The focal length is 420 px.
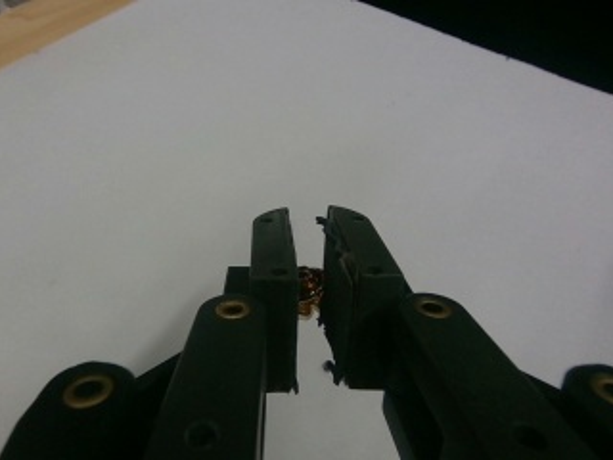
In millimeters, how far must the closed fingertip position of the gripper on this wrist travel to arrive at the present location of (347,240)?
25

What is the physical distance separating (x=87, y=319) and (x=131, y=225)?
0.155 ft

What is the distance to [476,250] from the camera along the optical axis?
20.2 centimetres

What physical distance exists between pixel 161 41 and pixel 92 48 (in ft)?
0.15

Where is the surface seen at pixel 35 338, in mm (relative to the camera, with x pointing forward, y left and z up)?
(149, 104, -42)

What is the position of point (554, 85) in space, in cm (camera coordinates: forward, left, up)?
(29.4, -16.6, 9.7)

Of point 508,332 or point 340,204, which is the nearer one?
point 508,332

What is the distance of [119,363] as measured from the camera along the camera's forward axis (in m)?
0.15

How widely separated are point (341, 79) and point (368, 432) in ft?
0.68

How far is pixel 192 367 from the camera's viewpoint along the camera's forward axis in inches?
2.32

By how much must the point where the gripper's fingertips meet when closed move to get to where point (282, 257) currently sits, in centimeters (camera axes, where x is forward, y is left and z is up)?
(-2.6, 0.5, 0.1)

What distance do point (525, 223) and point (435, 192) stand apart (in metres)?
0.04

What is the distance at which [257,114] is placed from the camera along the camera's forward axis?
240 millimetres

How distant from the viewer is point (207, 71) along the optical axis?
0.26m

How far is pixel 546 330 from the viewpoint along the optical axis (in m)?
0.18

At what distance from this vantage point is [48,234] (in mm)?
176

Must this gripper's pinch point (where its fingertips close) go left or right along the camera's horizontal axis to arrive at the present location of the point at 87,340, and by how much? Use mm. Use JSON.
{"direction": "left", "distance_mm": 84}

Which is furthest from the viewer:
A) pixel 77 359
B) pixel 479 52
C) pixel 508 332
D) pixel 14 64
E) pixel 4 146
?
pixel 479 52

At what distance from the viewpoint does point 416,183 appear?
0.22 meters

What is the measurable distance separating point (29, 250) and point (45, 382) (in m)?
0.06

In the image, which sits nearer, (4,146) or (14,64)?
(4,146)

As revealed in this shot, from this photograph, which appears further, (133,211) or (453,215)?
(453,215)

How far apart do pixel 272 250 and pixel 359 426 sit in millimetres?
91

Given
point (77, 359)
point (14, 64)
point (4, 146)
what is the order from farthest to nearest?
point (14, 64)
point (4, 146)
point (77, 359)

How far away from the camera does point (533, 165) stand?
9.56 inches

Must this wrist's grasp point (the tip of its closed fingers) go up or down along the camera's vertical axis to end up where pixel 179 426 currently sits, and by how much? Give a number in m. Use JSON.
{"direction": "down", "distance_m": 0.017}

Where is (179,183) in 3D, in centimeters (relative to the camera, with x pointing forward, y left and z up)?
(20.3, 6.4, 2.4)
